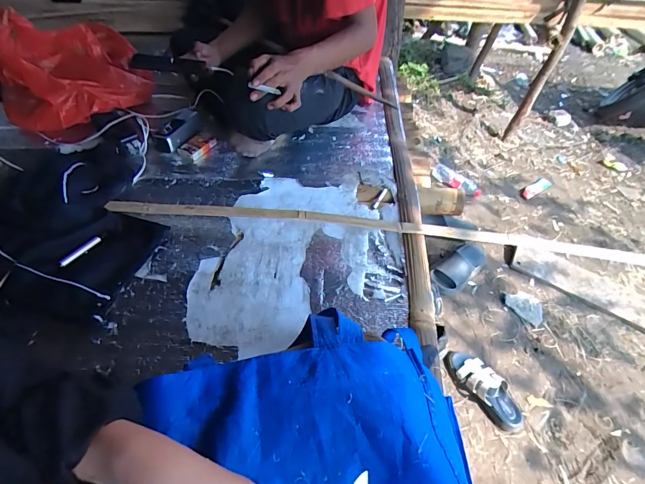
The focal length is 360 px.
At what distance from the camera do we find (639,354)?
1219 mm

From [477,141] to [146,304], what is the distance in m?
1.65

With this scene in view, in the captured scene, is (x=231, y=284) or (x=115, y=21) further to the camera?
(x=115, y=21)

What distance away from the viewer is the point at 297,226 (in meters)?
0.73

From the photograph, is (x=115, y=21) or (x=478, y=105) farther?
(x=478, y=105)

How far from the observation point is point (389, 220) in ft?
2.42

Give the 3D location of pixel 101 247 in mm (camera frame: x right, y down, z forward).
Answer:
(-419, 10, 687)

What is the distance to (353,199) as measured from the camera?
0.78 metres

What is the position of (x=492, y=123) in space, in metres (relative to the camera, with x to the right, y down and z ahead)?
(0.890, -0.620, 1.901)

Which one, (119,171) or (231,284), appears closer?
(231,284)

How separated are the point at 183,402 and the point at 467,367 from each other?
0.92 metres

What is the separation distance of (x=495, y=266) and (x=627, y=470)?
0.67m

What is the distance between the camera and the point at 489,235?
71.1cm

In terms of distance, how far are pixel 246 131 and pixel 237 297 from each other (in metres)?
0.33

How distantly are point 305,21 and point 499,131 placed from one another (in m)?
1.42

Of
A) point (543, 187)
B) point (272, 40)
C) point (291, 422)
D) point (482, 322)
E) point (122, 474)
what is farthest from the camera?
point (543, 187)

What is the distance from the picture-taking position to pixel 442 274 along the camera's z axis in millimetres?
1228

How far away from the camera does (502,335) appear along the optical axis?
3.870 ft

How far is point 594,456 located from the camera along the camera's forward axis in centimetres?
102.7

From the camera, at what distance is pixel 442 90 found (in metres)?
1.85

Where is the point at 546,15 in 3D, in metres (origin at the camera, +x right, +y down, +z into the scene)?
(0.895, -0.905, 1.452)

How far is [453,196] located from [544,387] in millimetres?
751

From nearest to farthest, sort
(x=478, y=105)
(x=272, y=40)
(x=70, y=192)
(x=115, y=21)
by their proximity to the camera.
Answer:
(x=70, y=192), (x=272, y=40), (x=115, y=21), (x=478, y=105)
